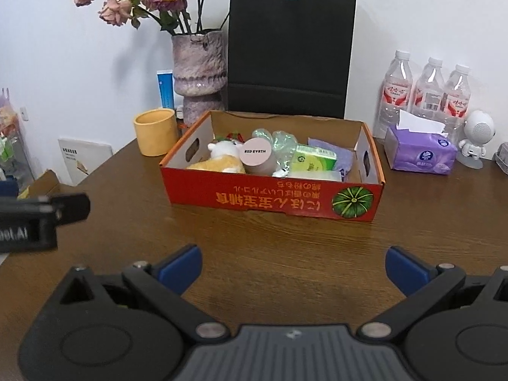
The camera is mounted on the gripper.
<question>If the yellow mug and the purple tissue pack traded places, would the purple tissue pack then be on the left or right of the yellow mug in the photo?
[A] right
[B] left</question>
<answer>[B] left</answer>
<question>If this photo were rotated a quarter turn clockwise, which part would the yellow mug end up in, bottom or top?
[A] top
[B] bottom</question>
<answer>[A] top</answer>
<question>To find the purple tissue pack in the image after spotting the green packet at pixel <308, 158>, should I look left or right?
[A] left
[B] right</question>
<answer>[B] right</answer>
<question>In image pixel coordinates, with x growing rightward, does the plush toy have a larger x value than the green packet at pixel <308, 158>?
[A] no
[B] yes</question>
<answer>[A] no</answer>
